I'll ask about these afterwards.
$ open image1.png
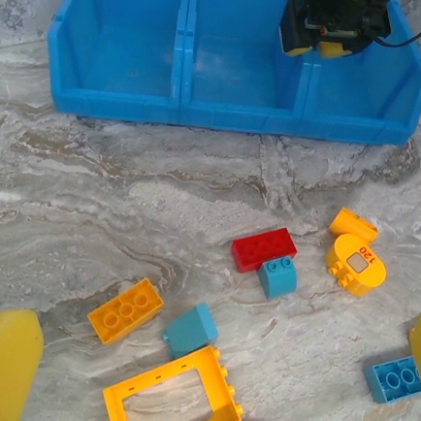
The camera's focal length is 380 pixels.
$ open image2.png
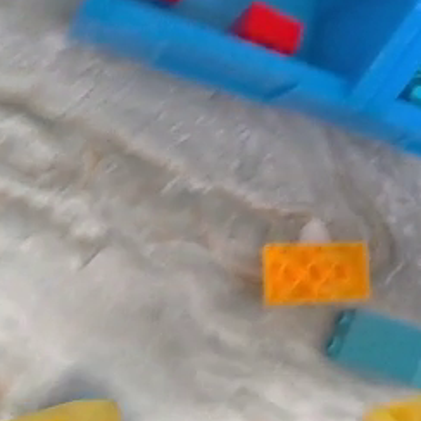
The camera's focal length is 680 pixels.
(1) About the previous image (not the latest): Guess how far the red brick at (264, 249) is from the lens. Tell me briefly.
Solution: About 40.5 cm.
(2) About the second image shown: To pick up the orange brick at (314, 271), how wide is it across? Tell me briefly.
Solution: Close to 3.4 cm.
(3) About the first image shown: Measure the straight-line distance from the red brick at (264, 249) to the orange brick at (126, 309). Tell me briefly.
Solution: approx 15.1 cm
